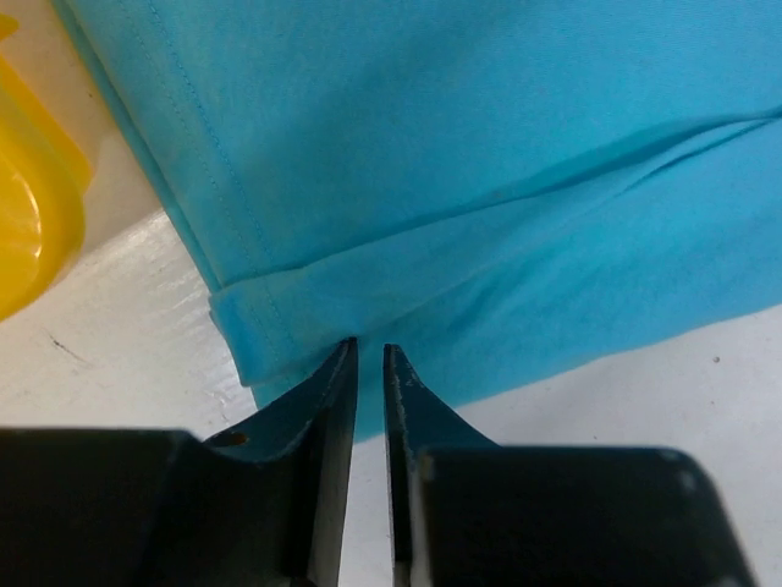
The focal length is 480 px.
Relative to the gripper, how far over to the left or right is the cloth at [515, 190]? Give it in centimeters. Roughly is fine. 5 centimetres right.
How far should I advance the hand so its fingertips are level with the cloth? Give it in centimeters. Roughly is fine. 4 centimetres.
